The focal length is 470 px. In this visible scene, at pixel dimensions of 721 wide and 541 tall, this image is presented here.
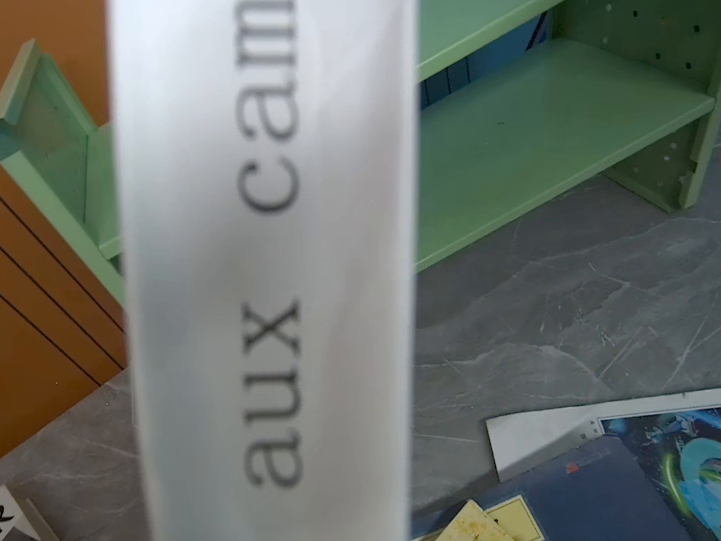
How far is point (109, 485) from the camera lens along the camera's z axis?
0.478m

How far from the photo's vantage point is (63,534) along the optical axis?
45.1 cm

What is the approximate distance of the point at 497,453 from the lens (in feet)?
1.333

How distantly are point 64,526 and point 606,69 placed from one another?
0.720 metres

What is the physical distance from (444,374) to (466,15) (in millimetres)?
293

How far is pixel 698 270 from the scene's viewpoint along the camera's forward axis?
490 millimetres

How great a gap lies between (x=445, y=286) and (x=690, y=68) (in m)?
0.274

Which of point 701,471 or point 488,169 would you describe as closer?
point 701,471

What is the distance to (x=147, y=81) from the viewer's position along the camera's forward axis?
50 mm

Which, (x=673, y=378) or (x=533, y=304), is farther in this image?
(x=533, y=304)

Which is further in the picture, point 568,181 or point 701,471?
point 568,181

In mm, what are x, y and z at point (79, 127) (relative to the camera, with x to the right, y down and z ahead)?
(-259, -123, 396)

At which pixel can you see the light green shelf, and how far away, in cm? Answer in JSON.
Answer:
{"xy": [557, 118], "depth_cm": 48.4}

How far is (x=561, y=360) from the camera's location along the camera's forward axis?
0.461 m

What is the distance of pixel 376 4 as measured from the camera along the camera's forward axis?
54 mm

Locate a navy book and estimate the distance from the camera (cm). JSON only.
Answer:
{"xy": [628, 530], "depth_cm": 33.9}

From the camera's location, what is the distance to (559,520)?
13.89 inches

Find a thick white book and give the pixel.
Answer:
(267,242)

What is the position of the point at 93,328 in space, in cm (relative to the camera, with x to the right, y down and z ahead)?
(-34.9, 7.1, 55.8)

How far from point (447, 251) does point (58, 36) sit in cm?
40.5
